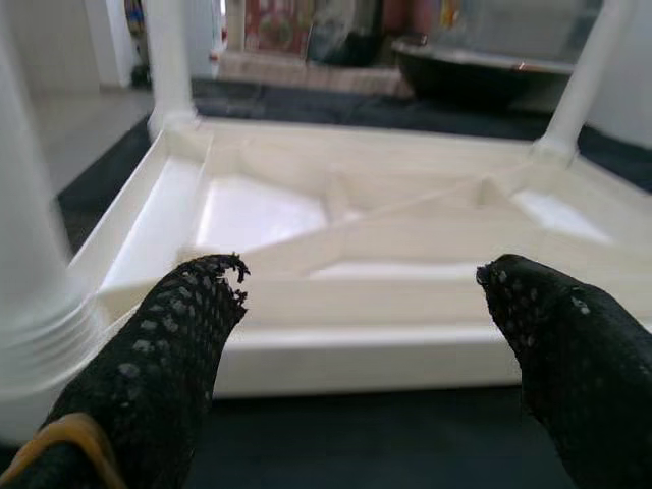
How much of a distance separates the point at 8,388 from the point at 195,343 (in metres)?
0.114

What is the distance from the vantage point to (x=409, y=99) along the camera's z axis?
0.844 metres

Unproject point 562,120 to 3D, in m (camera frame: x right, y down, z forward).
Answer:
(0.269, -0.134, 0.468)

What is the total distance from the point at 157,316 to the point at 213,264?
2.3cm

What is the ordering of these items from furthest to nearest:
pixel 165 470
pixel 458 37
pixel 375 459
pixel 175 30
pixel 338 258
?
pixel 458 37 > pixel 175 30 > pixel 338 258 > pixel 375 459 > pixel 165 470

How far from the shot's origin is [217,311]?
8.4 centimetres

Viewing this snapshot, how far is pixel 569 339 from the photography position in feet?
0.235

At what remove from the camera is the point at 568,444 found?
6.9 cm

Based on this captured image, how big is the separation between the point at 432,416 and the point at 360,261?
103 millimetres

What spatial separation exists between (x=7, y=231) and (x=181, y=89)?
1.052 feet

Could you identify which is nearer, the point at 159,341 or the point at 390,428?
the point at 159,341

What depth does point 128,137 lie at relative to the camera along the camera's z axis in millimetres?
497

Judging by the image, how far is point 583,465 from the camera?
65mm

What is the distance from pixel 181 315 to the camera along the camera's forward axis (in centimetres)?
7.2

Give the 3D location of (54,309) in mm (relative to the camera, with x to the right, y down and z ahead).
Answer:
(-92, 24, 138)

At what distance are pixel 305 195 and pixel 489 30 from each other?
1.982 feet

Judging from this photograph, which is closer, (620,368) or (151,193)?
(620,368)

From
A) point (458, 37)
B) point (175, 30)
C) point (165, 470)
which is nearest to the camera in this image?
point (165, 470)

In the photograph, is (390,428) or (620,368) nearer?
(620,368)

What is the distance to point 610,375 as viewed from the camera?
63 mm

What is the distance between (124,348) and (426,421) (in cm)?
17.5

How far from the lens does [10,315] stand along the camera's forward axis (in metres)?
0.129

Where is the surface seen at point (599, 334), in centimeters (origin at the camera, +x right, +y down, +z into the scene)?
(4.4, 1.6, 6.6)
